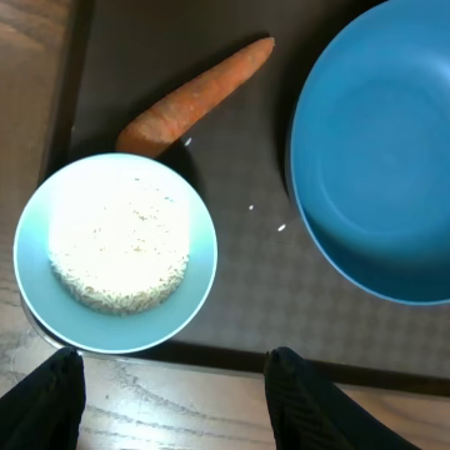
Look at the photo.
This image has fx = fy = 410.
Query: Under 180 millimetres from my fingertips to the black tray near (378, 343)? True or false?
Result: false
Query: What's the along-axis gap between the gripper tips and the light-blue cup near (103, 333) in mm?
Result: About 131 millimetres.
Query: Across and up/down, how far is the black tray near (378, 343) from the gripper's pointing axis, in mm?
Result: Move the gripper 165 millimetres right and 154 millimetres down.
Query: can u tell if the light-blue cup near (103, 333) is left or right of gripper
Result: Looks like left.
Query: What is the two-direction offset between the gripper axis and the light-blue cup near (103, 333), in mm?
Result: Shift 43 millimetres left and 103 millimetres down.
